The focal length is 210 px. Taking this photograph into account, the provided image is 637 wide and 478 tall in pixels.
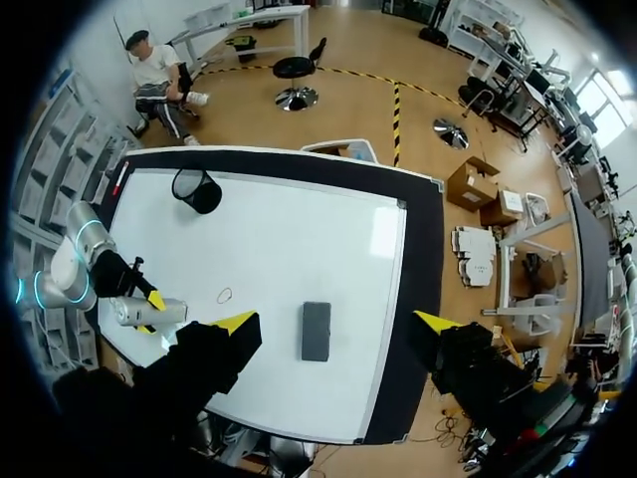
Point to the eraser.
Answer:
[318,332]

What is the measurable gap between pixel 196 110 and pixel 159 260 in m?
2.04

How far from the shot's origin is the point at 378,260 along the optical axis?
417 millimetres

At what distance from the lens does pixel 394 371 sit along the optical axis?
0.36 m

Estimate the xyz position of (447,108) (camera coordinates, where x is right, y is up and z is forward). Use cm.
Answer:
(122.6, 138.0, 163.5)

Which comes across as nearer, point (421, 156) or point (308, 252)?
point (308, 252)

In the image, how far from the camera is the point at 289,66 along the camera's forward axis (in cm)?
116.0

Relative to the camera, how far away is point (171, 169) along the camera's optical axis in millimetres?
460

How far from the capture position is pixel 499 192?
3.480 ft

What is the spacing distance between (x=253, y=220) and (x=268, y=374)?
32.9 cm

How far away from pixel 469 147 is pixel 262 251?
199.2 centimetres

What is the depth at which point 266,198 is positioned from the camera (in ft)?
1.45

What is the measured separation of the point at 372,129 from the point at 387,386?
1.64 meters

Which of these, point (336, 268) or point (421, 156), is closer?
point (336, 268)

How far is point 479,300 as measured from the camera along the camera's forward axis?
1.17m

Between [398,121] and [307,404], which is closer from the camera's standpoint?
[307,404]

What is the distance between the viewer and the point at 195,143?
4.329ft

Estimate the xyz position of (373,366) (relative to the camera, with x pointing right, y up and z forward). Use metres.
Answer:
(0.087, -0.257, 0.361)
